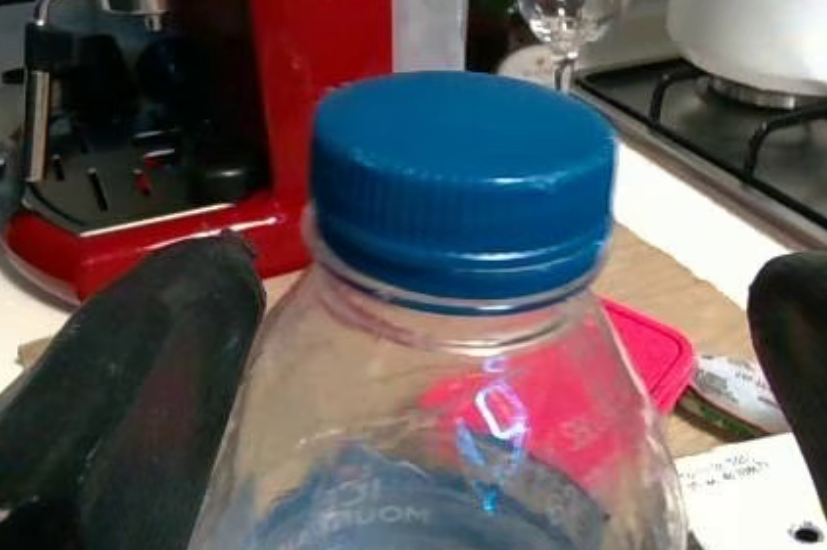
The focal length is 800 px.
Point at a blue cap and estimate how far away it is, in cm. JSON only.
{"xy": [461, 186], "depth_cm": 7.1}
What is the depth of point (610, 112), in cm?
59.8
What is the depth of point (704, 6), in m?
0.554
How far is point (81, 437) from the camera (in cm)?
5.9
